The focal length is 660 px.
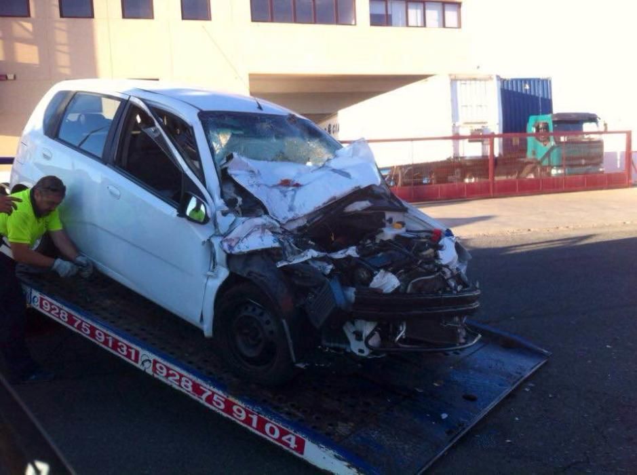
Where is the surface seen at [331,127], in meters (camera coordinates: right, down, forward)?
(0.63, -5.35, 32.19)

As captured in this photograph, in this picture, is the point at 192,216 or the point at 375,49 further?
the point at 375,49

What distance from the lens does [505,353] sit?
543 centimetres

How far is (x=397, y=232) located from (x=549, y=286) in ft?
13.7

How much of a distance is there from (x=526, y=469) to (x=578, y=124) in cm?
2266

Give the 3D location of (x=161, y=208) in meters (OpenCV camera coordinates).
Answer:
(-1.10, -0.20, 4.64)

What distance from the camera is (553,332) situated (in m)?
6.36

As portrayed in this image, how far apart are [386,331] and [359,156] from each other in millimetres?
1523

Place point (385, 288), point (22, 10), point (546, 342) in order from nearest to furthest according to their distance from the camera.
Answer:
point (385, 288), point (546, 342), point (22, 10)

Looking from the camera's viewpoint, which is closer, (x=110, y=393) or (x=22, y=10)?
(x=110, y=393)

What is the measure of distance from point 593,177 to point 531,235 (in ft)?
34.7

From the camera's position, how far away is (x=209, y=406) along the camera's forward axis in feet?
13.4

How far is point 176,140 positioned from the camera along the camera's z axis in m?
4.84

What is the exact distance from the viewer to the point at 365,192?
475 cm

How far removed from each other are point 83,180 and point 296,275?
7.21ft

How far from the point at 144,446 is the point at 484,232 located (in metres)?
10.0

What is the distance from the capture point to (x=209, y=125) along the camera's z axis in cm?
485

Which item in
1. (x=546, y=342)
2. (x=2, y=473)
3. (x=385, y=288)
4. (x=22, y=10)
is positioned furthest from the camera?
(x=22, y=10)

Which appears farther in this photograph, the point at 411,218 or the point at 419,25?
the point at 419,25

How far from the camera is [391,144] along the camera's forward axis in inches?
749

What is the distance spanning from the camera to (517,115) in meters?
29.3

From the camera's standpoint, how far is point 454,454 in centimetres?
405

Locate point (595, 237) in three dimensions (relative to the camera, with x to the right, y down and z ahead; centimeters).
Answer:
(505, 1, 1201)
